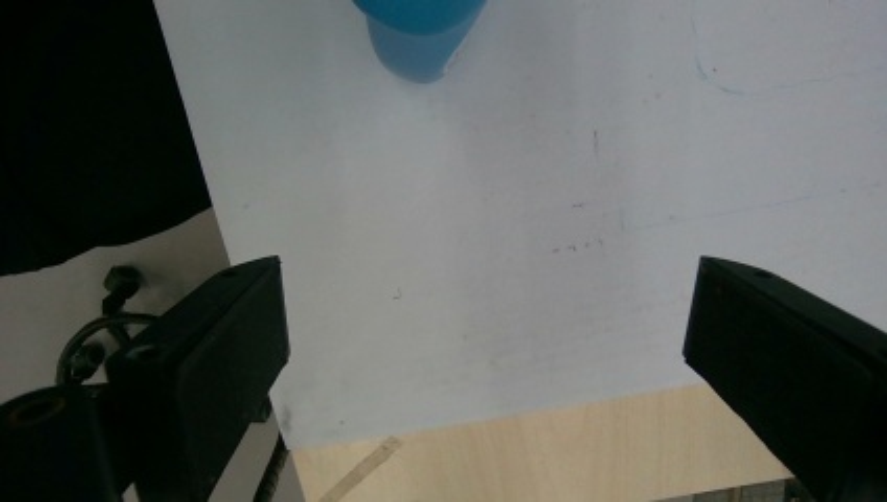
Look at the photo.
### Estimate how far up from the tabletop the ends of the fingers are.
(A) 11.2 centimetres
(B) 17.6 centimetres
B

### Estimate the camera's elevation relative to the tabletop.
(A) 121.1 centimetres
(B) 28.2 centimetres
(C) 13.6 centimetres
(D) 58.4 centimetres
B

